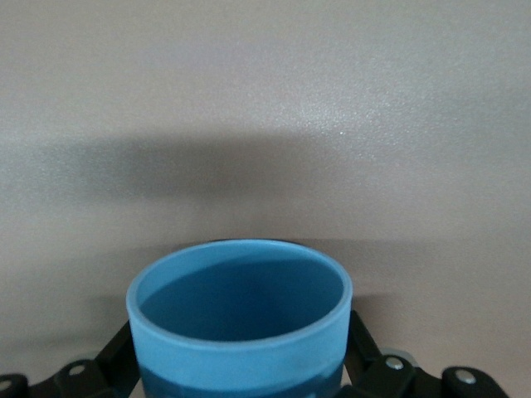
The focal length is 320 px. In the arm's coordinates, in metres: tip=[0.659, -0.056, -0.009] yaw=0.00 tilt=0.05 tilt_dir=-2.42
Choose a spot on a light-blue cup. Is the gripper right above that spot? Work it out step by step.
Light-blue cup: pixel (235, 318)
Spot straight below the gripper: (246, 317)
Gap right in the picture ≈ -0.004 m
Gap up in the picture ≈ 0.006 m
Picture right, in the arm's axes = (cos(yaw), sin(yaw)) = (cos(0.00), sin(0.00)) = (1.000, 0.000)
Picture up, in the arm's axes = (-sin(yaw), cos(yaw)) = (0.000, 1.000)
Move = gap right * picture right + gap up * picture up = -0.004 * (1.000, 0.000) + 0.006 * (0.000, 1.000) = (-0.004, 0.006) m
New position = tip + move = (0.659, -0.056) + (-0.004, 0.006) = (0.655, -0.050) m
Distance to move = sqrt((-0.004)^2 + 0.006^2) = 0.007 m
Lined up (within 0.02 m)? 0.007 < 0.02, so yes
